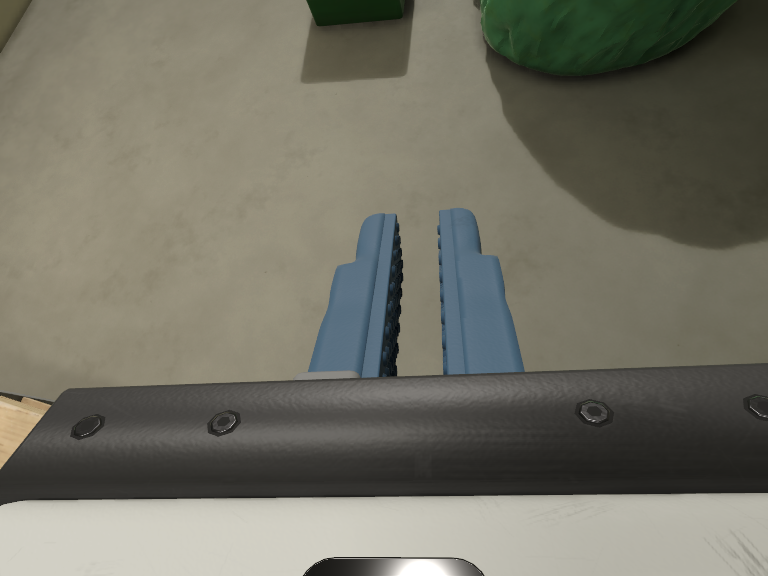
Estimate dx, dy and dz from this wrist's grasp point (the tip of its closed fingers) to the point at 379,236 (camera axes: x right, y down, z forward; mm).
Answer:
(-12, 1, -18)

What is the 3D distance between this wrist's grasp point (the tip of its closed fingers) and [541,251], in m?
1.230

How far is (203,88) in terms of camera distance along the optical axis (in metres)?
1.768

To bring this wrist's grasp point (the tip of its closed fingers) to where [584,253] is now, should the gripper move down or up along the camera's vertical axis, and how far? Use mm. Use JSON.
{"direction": "up", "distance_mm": 71}

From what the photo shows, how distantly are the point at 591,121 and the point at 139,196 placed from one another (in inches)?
53.71

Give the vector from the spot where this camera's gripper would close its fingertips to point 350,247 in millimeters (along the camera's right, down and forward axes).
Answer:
(-103, -96, 1281)

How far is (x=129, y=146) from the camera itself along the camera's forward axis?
174.6 centimetres

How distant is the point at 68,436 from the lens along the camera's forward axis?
0.248 feet

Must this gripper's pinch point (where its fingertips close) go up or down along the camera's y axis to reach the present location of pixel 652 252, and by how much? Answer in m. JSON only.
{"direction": "up", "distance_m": 0.071}

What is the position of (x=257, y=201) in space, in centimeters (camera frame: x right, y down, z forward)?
(-37.5, -25.7, 156.2)

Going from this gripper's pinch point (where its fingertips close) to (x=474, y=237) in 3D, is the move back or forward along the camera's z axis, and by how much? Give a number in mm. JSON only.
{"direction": "back", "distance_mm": 23}

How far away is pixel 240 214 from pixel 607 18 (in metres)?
1.087

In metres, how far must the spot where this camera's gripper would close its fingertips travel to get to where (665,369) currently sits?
0.097

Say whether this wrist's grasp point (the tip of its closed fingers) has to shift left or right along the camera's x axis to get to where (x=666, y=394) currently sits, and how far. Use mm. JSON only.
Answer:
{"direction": "right", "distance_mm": 26}

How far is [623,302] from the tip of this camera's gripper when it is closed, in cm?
121.5

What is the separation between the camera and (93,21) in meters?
2.011

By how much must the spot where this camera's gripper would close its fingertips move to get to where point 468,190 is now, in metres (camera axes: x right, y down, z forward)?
(0.218, -0.250, 1.267)

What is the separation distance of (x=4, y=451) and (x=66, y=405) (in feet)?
1.432

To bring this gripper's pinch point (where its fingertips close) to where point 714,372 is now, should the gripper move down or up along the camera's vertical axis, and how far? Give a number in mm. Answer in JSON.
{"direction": "down", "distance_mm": 26}

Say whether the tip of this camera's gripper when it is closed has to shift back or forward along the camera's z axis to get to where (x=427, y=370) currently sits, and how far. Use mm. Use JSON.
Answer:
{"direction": "forward", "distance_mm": 1120}
